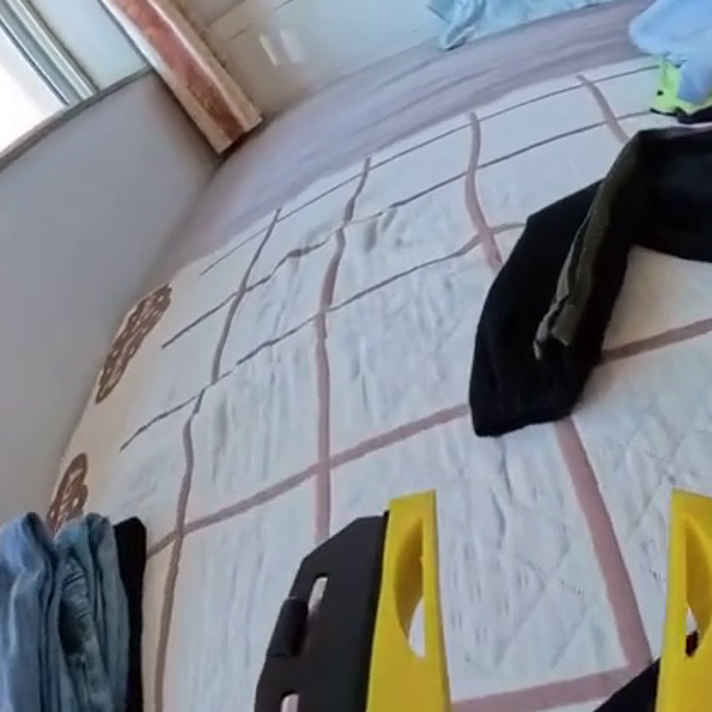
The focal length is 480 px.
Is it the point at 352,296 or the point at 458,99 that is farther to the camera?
the point at 458,99

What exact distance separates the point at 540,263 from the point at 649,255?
0.115 metres

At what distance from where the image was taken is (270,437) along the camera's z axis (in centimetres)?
54.2

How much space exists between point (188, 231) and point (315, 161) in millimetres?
548

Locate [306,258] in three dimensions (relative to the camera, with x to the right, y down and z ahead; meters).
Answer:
(-0.084, -0.158, 0.812)

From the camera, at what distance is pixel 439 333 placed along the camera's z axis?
482 millimetres

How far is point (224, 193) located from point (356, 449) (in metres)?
1.470

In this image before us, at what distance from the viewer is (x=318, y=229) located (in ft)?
2.879

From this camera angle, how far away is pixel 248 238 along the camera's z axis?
110.4 cm

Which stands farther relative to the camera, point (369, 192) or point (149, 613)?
point (369, 192)

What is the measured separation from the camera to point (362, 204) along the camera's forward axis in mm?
849

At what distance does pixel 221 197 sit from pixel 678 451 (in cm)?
168.0

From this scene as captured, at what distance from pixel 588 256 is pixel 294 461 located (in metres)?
0.333

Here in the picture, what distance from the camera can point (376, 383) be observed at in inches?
19.24

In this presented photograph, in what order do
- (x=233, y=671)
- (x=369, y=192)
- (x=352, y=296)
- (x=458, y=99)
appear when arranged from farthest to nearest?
(x=458, y=99)
(x=369, y=192)
(x=352, y=296)
(x=233, y=671)

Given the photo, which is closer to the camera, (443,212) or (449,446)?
(449,446)

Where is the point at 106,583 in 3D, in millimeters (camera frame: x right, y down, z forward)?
(-312, 232, 507)

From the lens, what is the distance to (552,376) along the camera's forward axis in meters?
0.329

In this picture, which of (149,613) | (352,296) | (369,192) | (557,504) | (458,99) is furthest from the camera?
(458,99)

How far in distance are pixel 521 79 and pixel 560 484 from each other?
3.370 feet

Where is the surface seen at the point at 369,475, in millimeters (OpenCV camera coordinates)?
(10, 101, 411)

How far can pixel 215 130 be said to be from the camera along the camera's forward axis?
84.00 inches

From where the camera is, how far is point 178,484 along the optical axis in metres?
0.606
